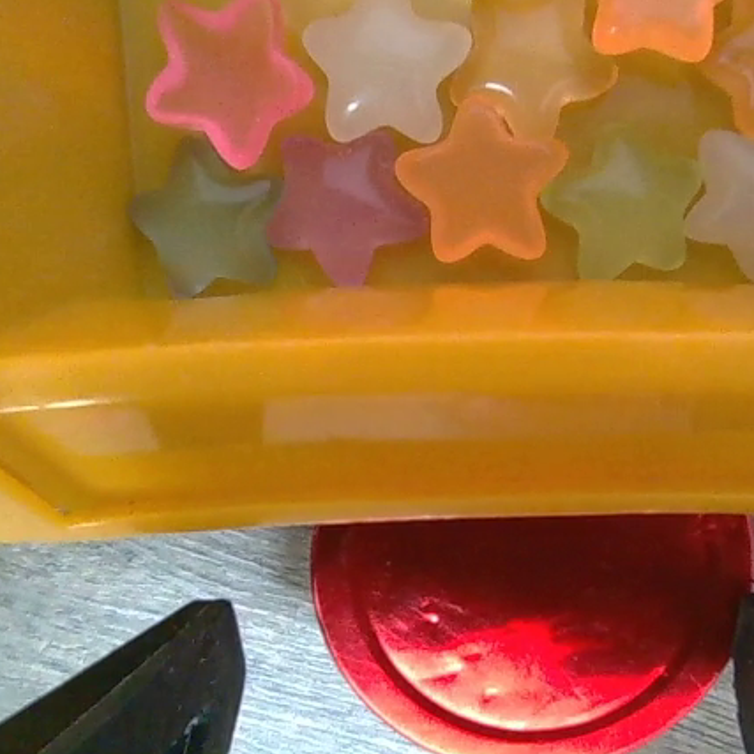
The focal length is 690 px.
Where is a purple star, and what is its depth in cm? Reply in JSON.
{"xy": [343, 207], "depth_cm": 9.3}
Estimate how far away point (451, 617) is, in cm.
9.6
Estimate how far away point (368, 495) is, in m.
0.070
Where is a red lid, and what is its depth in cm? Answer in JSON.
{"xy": [516, 643], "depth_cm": 9.5}
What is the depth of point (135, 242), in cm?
9.4
